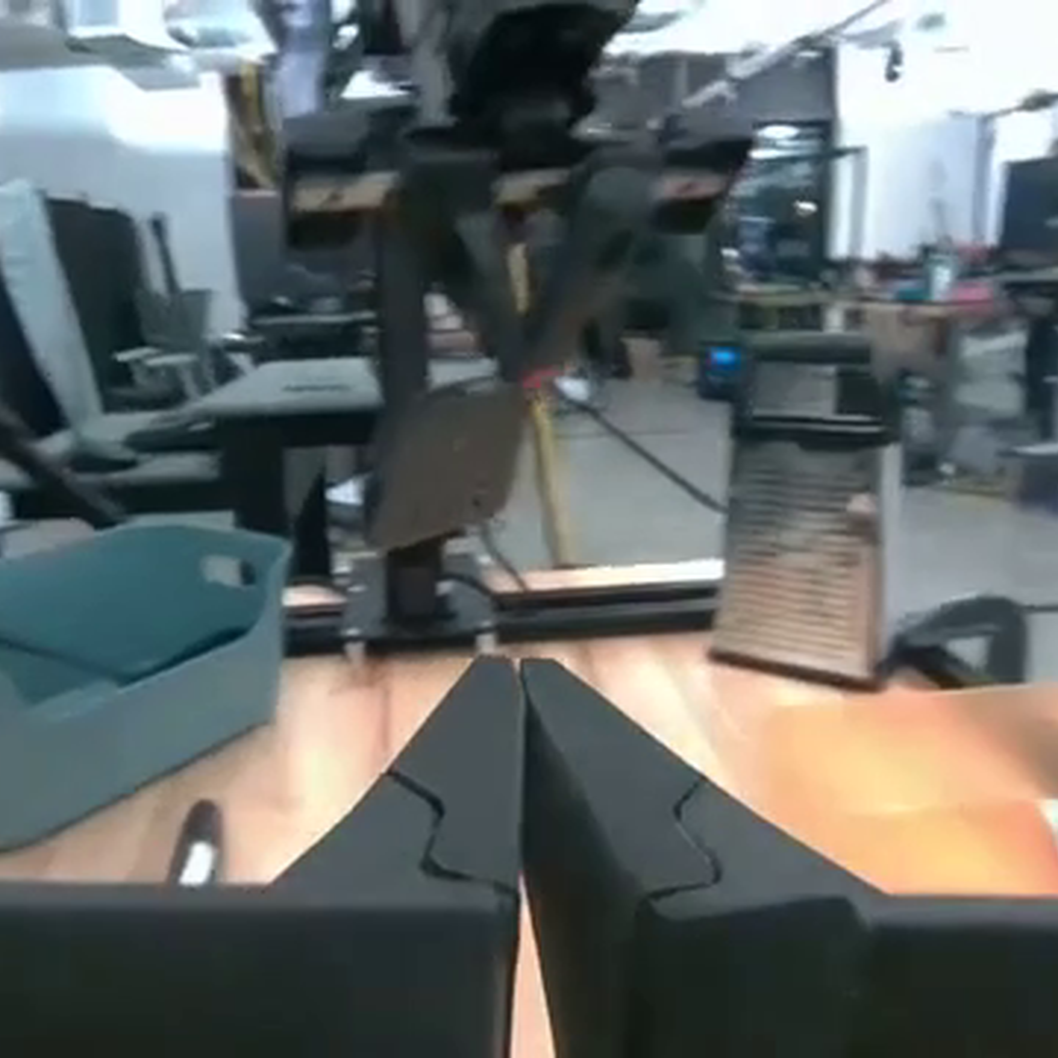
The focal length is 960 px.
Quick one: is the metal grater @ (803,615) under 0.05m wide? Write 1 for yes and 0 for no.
0
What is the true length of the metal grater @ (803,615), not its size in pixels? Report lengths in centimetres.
About 23.9cm, I think.
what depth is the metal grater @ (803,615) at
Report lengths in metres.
Estimated at 0.692m.
